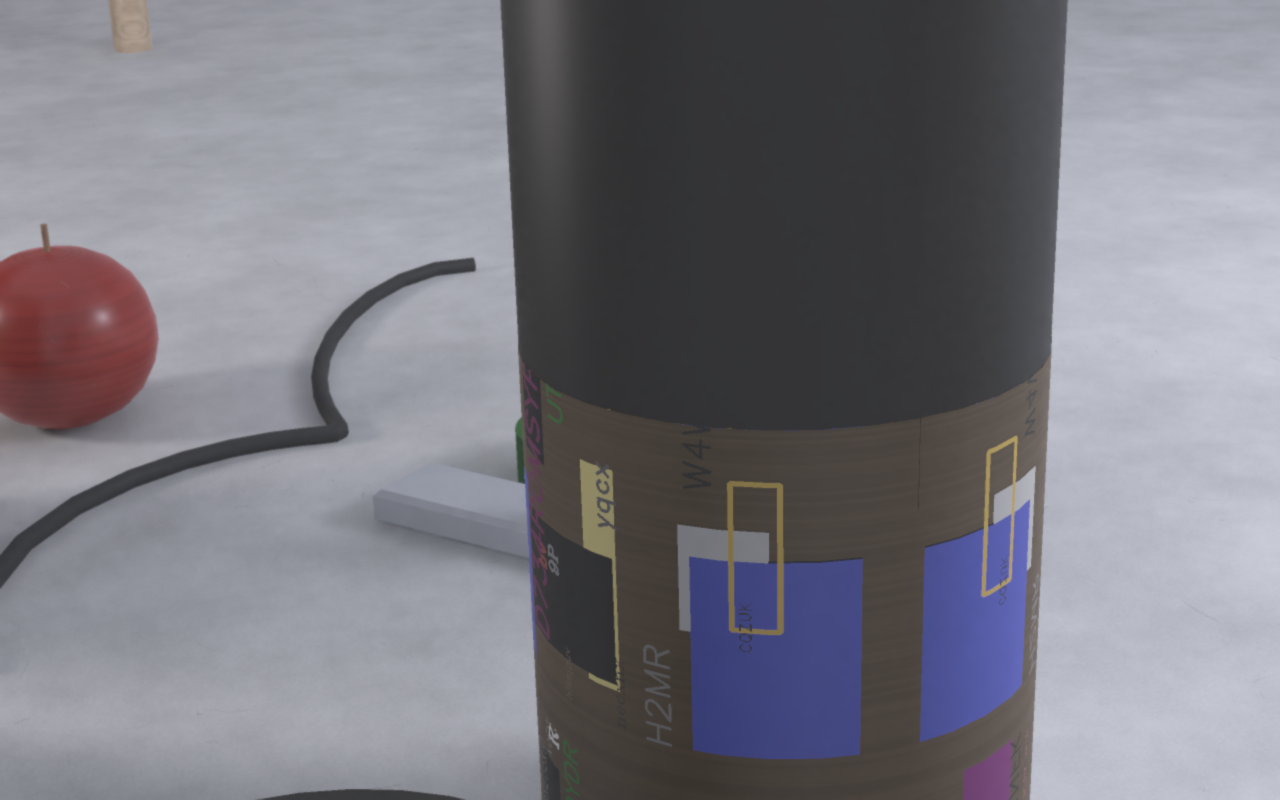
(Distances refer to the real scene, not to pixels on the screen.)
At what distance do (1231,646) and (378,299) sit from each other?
1.429ft

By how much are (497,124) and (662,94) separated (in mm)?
933

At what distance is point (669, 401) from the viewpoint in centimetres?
29.0

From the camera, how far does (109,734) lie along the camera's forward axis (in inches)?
20.40

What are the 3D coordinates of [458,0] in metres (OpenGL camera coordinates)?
(-0.152, 0.334, -1.643)

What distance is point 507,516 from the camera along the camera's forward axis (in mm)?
614

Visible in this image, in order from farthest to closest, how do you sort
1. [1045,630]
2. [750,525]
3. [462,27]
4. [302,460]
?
[462,27] → [302,460] → [1045,630] → [750,525]

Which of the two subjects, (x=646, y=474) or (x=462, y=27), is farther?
(x=462, y=27)

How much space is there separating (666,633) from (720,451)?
0.108 ft

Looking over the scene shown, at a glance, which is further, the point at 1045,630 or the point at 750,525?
the point at 1045,630

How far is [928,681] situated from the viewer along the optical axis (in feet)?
1.006

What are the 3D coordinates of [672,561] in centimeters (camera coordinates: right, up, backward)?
(0.5, -2.5, -29.9)

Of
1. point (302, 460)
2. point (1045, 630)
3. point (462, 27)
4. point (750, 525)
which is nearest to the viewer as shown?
point (750, 525)

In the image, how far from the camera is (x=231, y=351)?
0.808m

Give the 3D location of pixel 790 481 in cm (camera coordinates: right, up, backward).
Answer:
(2.2, -1.2, -28.9)

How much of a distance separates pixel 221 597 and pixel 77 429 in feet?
0.546

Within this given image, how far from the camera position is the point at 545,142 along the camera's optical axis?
292 mm

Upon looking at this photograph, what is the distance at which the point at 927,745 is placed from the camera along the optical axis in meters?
0.311

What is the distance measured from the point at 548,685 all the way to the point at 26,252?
450mm

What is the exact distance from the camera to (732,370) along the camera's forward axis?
0.934ft

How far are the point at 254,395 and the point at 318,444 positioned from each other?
6.3cm

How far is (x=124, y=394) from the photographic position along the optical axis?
2.356 ft

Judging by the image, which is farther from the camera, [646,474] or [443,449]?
[443,449]
